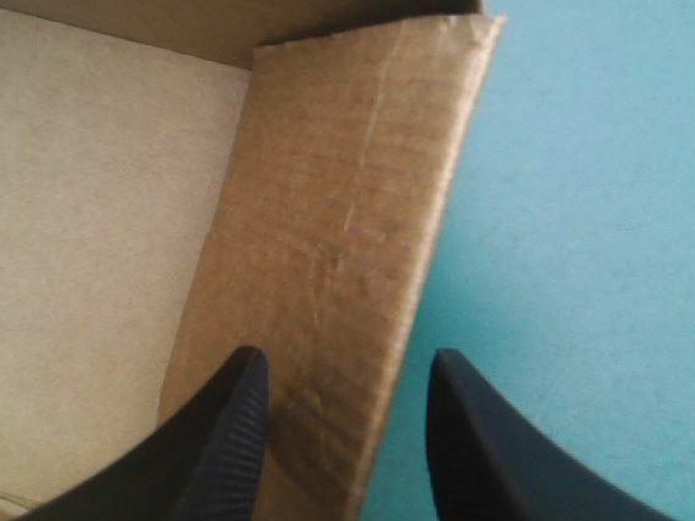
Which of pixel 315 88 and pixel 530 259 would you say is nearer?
pixel 315 88

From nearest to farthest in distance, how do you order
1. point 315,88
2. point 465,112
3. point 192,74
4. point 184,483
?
point 184,483 < point 465,112 < point 315,88 < point 192,74

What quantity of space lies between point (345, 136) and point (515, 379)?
12.0cm

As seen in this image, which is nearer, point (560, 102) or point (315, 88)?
point (315, 88)

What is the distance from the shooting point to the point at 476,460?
0.087 meters

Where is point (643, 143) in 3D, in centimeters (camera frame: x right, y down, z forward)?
(10.0, -4.0, 20.5)

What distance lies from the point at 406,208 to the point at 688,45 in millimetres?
157

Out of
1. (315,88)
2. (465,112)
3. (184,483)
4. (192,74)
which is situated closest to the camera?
(184,483)

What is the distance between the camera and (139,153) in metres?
0.206

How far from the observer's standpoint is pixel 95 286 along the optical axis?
211 mm

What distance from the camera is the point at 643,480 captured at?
20.5 centimetres

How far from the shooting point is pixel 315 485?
0.118 meters

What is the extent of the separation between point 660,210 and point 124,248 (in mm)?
183

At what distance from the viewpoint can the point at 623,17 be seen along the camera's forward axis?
0.206 m

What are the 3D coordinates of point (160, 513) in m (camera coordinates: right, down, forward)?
(-0.020, 0.027, 0.066)

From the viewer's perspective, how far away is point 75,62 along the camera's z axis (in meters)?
0.205

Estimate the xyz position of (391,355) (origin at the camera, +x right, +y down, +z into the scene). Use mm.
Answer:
(8, 16, 105)

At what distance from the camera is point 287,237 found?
145mm

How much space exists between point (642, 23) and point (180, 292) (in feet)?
0.602

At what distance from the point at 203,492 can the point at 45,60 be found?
0.608 feet

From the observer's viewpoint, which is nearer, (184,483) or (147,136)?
(184,483)

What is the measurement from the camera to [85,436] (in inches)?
8.44

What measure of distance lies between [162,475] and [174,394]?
13.0cm
